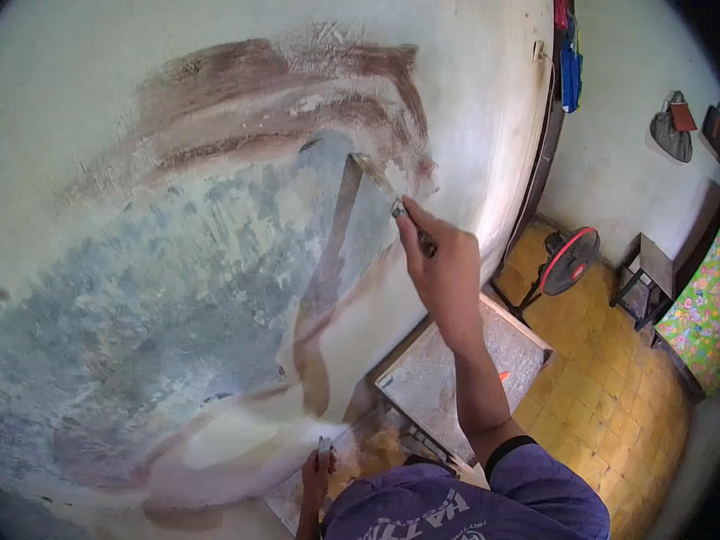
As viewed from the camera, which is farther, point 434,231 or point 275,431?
point 275,431

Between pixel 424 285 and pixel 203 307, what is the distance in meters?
0.247

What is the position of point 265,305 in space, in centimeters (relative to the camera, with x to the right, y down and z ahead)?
(-12.9, 4.8, 36.0)

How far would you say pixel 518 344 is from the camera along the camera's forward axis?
2.875ft

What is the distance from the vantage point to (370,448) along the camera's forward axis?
1.302 metres

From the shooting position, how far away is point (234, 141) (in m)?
0.210

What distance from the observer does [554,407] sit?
129.6 centimetres

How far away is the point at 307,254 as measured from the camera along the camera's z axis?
37.1cm

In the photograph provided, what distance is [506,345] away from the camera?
0.886 metres

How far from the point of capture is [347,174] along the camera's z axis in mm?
341

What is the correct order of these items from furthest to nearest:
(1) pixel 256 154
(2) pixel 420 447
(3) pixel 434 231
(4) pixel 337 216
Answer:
(2) pixel 420 447 → (4) pixel 337 216 → (3) pixel 434 231 → (1) pixel 256 154

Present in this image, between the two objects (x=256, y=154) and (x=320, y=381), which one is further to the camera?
(x=320, y=381)

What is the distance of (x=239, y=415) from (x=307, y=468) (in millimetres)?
191

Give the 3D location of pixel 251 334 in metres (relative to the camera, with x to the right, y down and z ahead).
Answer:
(-0.156, 0.093, 0.372)

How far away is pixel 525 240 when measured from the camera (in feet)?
6.740

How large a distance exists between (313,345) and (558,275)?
1.185 meters

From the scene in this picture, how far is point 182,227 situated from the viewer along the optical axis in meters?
0.217

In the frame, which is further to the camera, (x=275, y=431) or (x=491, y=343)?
(x=491, y=343)

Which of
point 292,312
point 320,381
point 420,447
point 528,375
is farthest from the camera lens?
point 420,447

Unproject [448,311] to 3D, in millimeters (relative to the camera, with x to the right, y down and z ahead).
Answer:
(87, 41, 260)

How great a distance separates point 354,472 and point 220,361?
1336 mm

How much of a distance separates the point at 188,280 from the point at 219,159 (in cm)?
13.1

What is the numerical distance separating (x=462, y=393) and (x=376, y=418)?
48.51 inches
